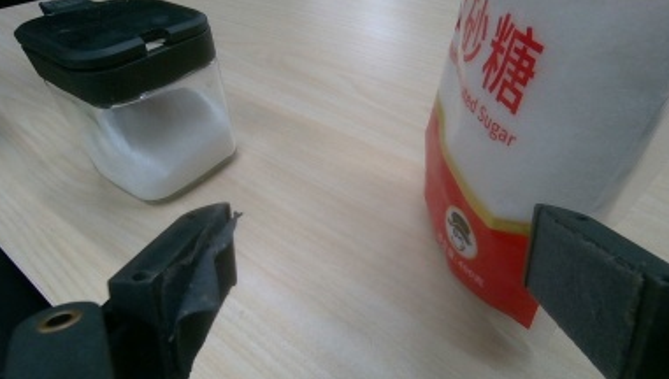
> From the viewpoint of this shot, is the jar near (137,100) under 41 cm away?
yes
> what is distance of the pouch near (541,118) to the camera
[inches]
4.1
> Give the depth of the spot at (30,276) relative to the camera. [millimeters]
194
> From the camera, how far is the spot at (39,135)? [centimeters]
28.9
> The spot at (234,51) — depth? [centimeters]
38.3
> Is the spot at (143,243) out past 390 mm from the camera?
no
